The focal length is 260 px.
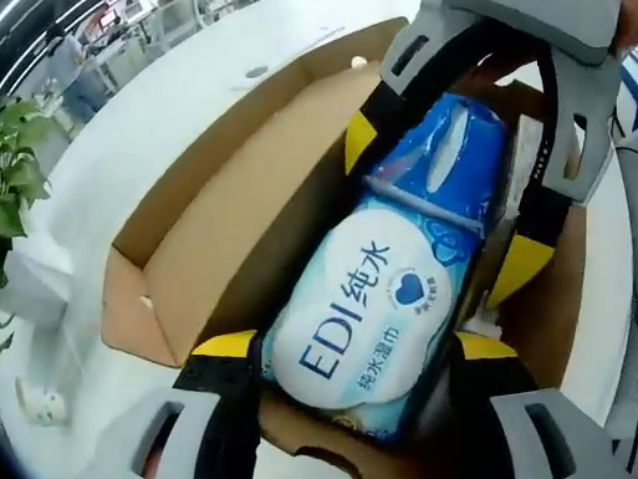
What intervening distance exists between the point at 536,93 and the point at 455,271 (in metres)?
0.18

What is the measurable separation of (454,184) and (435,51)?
3.47 inches

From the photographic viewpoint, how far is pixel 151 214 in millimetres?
199

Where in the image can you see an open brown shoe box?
(220, 204)

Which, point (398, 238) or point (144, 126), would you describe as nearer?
point (398, 238)

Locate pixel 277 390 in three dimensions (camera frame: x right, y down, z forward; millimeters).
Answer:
(-24, 80, 124)

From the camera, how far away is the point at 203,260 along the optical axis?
146mm

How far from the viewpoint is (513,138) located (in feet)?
0.54

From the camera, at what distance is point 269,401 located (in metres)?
0.11

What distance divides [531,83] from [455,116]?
0.982 ft

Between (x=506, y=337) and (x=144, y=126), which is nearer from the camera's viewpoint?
(x=506, y=337)

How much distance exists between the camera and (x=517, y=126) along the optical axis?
16.2 centimetres

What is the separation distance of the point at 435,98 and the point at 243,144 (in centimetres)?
19.4

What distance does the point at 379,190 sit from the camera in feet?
0.55

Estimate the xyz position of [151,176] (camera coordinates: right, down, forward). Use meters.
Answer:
(-0.230, -0.081, 0.298)

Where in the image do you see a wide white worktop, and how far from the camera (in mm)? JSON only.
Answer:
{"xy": [177, 98], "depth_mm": 388}

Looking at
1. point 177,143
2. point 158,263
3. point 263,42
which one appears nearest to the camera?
point 158,263

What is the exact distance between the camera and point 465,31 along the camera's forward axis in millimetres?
74

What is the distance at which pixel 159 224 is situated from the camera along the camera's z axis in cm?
20.6
